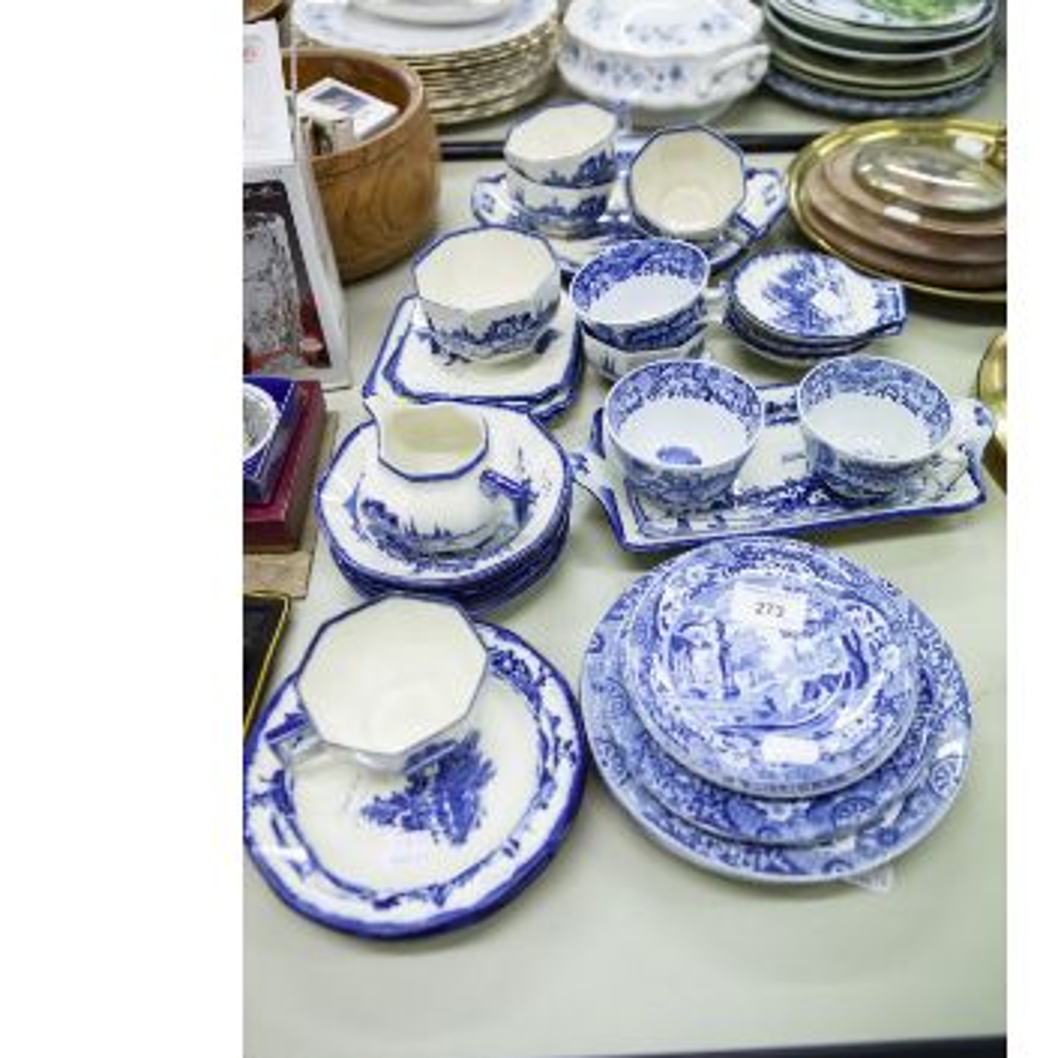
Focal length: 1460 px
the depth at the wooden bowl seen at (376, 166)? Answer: 113.9 cm
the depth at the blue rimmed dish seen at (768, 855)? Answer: 82.6 cm
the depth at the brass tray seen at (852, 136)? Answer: 131.0 cm
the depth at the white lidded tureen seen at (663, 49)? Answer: 137.0 cm
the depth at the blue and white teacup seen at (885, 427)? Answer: 105.9 cm
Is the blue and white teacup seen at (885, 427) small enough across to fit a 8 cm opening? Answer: no
